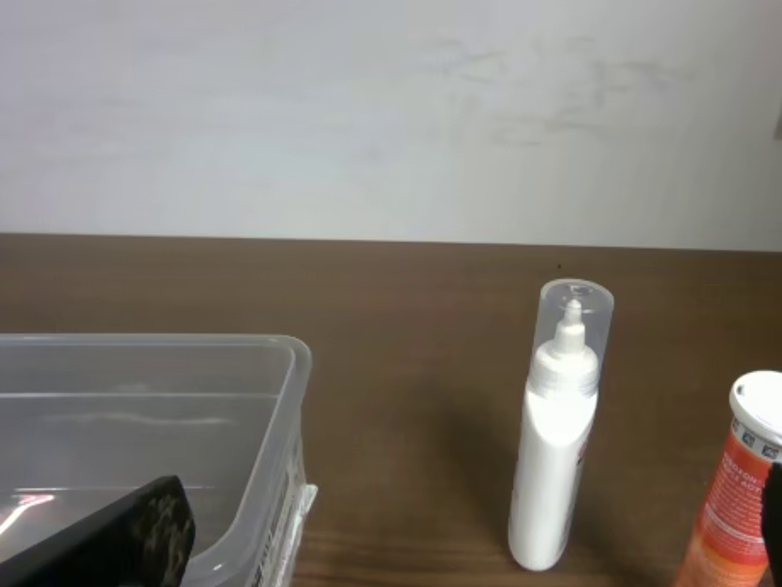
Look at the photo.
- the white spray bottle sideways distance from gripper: right: 4.1 centimeters
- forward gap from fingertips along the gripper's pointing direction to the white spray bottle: 11.2 centimeters
